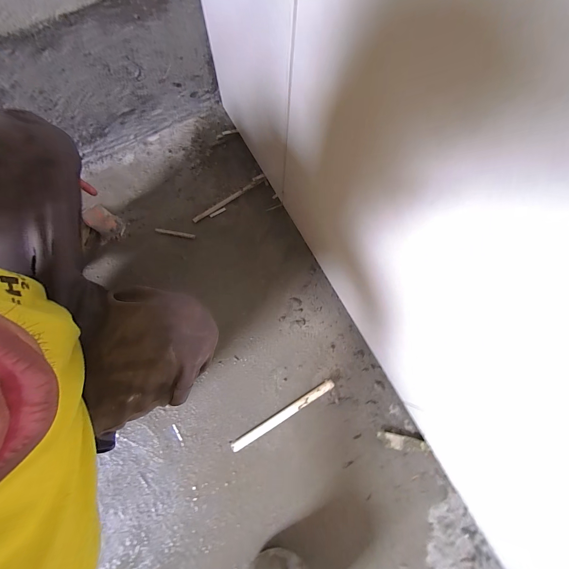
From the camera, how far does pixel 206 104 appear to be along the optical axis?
31.18 inches

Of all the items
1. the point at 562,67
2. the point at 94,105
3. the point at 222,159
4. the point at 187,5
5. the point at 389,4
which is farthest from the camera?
the point at 222,159

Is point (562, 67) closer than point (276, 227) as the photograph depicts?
Yes

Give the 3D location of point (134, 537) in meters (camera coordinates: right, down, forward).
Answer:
(-0.327, 0.552, 0.584)

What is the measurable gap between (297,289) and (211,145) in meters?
0.501

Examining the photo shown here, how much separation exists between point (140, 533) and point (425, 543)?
0.632 m

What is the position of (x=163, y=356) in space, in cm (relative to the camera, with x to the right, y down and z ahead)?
(-14.2, 8.4, 31.6)

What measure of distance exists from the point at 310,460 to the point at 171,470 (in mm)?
320

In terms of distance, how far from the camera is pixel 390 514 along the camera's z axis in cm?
61.8

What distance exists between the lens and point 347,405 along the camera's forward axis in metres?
0.661

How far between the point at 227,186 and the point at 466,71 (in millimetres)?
647

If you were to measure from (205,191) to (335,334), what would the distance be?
1.802 ft

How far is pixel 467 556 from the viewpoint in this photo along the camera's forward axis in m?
0.591

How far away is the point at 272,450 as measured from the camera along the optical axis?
63.3cm

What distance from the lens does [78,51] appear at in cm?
54.0

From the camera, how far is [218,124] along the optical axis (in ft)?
2.679

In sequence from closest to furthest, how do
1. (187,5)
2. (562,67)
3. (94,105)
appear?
(562,67) → (187,5) → (94,105)

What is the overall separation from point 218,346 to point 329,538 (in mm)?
492

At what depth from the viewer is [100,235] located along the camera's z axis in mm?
722

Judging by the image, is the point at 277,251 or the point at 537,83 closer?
the point at 537,83

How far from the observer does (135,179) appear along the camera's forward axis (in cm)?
77.3

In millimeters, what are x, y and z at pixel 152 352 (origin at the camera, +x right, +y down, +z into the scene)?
(-155, 80, 315)

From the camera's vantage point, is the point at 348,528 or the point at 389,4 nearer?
the point at 389,4
